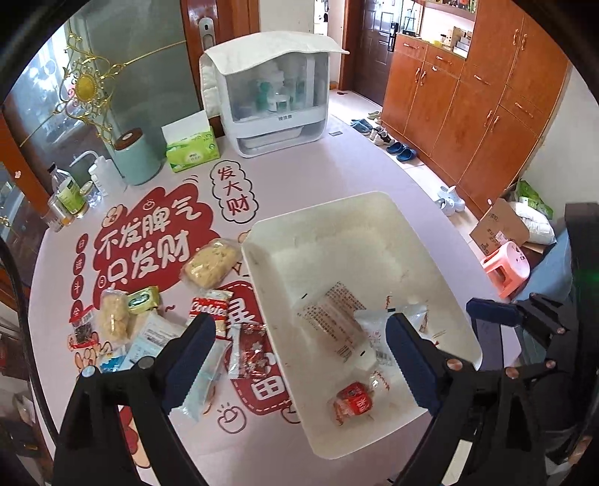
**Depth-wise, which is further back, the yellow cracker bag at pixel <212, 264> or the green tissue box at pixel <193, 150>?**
The green tissue box sits farther back.

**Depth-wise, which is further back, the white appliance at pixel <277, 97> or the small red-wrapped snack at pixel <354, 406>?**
The white appliance sits farther back.

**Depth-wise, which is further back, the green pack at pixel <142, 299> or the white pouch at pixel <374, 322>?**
The green pack sits farther back.

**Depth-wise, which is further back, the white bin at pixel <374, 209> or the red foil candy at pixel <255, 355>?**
The white bin sits farther back.

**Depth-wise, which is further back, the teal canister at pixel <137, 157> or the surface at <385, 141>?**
The surface at <385, 141> sits farther back.

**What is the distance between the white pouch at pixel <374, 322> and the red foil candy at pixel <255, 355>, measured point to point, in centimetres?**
It comes to 16.6 centimetres.

